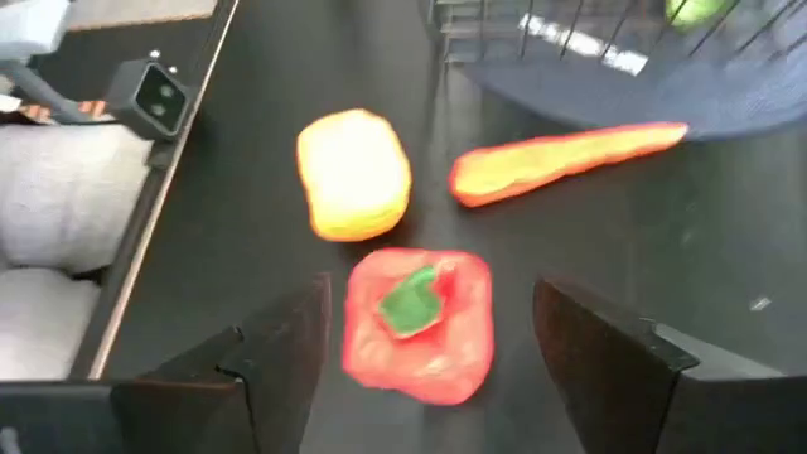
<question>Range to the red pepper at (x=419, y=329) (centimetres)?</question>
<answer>17.4 cm</answer>
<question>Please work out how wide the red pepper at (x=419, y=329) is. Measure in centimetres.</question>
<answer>6.5 cm</answer>
